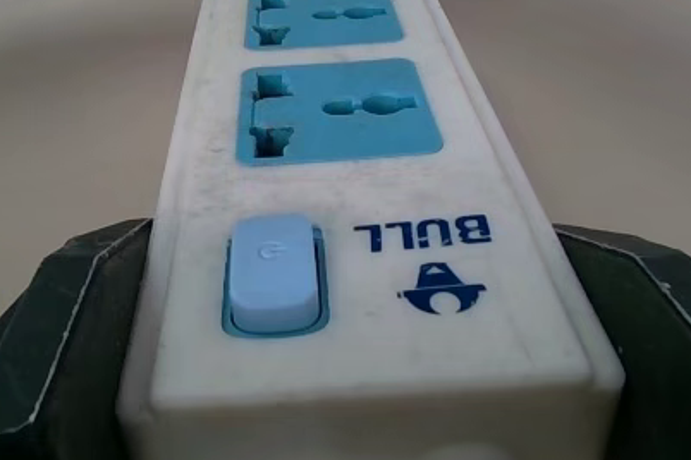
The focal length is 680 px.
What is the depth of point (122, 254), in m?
0.083
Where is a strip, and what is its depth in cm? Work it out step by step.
Location: (349, 217)
Endpoints: (160, 198), (568, 261)
Size in the image = sqrt((568 - 160)^2 + (261 - 198)^2) = 413 px
Actual size: about 5.8 cm
Distance = focal length * actual size / size in the image = 680 * 5.8 / 413 = 9.5 cm
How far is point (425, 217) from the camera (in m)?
0.092
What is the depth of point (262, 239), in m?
0.086
